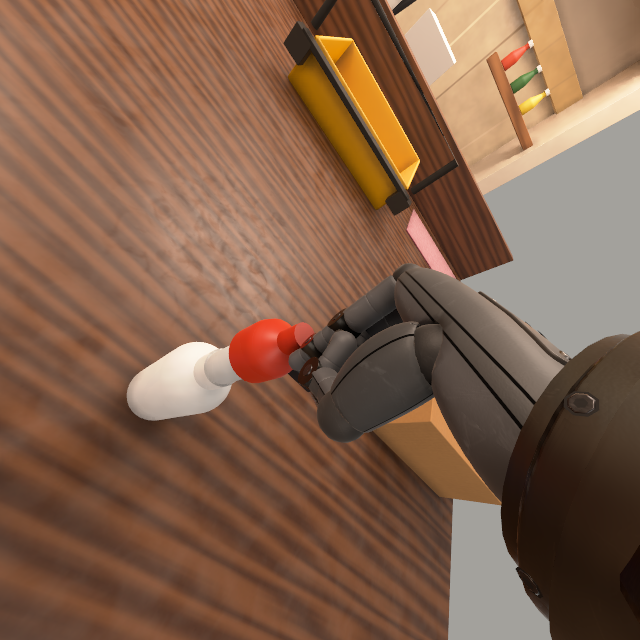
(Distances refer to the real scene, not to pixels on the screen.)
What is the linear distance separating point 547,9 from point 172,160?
2.372 metres

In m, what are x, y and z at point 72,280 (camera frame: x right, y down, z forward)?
(-0.290, -0.046, 0.321)

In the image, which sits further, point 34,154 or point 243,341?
point 34,154

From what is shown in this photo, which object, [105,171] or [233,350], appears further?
[105,171]

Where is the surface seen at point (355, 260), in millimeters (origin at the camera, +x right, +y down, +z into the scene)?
(101, -170, 783)

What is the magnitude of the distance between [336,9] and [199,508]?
1.522 meters

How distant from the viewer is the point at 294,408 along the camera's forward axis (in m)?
0.486

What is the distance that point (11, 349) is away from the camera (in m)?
0.272

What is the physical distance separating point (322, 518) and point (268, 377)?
1.365 ft

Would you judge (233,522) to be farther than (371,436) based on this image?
No

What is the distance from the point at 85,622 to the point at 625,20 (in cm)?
297.2

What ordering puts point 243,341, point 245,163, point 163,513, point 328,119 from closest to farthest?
point 243,341 < point 163,513 < point 245,163 < point 328,119

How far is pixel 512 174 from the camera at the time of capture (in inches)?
68.37

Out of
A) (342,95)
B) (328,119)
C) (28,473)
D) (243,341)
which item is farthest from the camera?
(328,119)

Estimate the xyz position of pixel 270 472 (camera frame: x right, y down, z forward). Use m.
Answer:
(-0.076, 0.234, 0.421)

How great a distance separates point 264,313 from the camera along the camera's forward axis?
502 mm

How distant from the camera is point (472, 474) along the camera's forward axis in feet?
1.907

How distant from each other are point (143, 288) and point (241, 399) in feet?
0.688

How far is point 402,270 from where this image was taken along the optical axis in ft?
0.386

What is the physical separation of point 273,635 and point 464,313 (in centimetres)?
51.2

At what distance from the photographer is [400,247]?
104.2 centimetres

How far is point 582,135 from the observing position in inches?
59.63

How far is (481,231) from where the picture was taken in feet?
4.274
